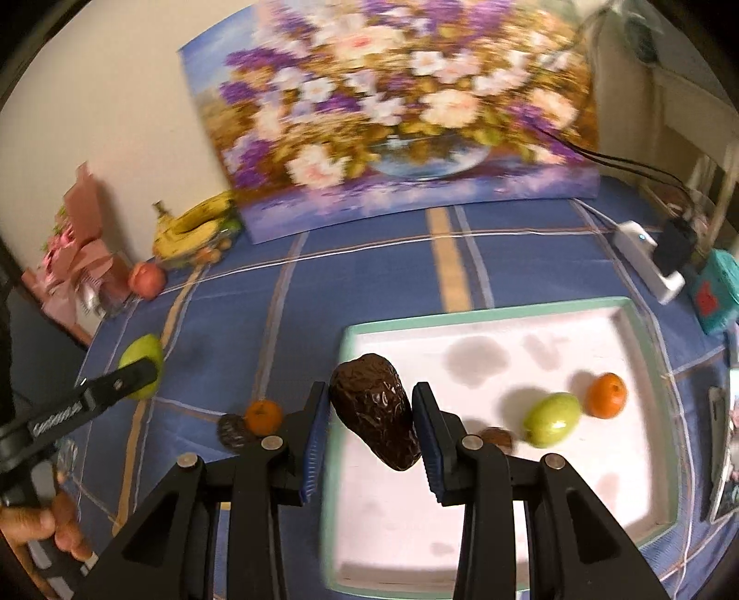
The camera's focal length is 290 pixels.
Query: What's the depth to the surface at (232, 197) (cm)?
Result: roughly 41.9 cm
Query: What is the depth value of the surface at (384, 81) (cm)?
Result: roughly 26.6 cm
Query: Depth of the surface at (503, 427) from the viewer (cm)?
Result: roughly 19.7 cm
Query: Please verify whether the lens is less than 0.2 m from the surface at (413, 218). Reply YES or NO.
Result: NO
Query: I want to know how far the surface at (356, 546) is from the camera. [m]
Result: roughly 0.168 m
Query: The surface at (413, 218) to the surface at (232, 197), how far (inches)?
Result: roughly 12.1 in
